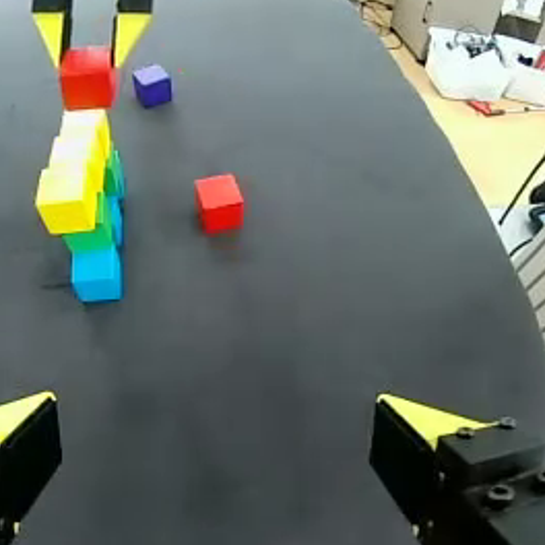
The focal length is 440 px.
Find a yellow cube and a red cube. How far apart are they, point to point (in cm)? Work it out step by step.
Yellow cube: pixel (67, 207), depth ~ 25.2 cm
Red cube: pixel (219, 197), depth ~ 32.6 cm
Gap in the image plane ~ 9.4 cm
Depth gap = 32.6 - 25.2 = 7.4 cm
Total distance = sqrt(gap in the image plane**2 + depth gap**2) = sqrt(9.4**2 + 7.4**2) = 12.0 cm
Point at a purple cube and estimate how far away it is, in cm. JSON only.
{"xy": [149, 79], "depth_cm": 41.3}
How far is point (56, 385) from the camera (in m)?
0.274
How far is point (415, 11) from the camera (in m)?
1.768
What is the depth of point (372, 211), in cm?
35.7
